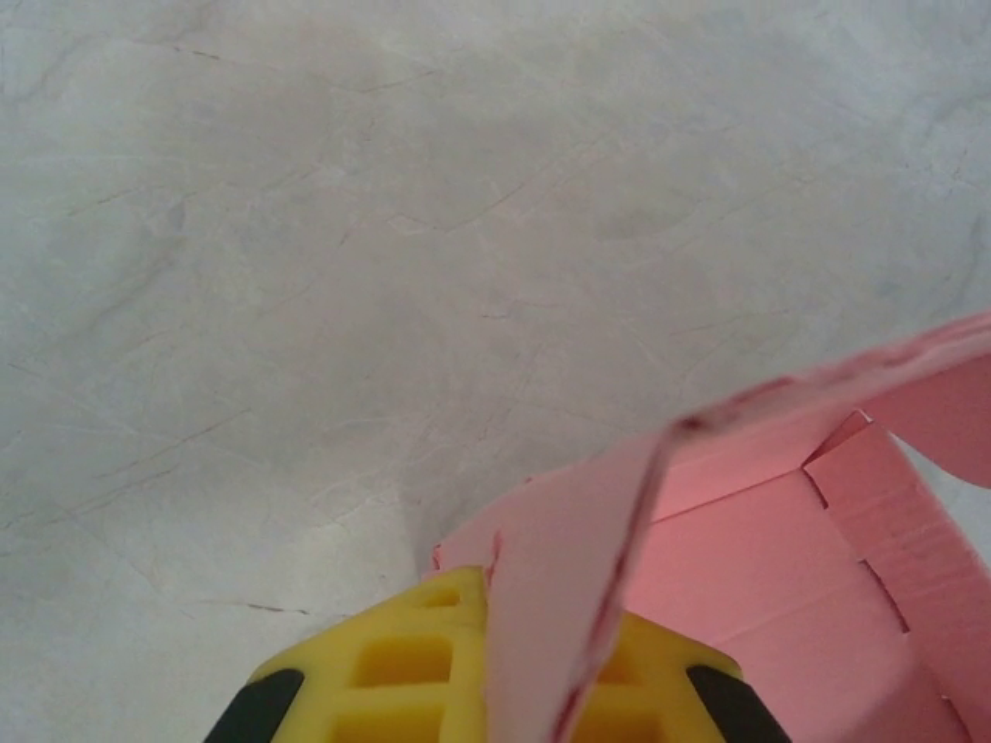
(1) What's the camera depth reading for the paper box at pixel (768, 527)?
Solution: 21.5 cm
(2) Relative to the gripper, is the paper box on the left? Answer yes or no.
Solution: No
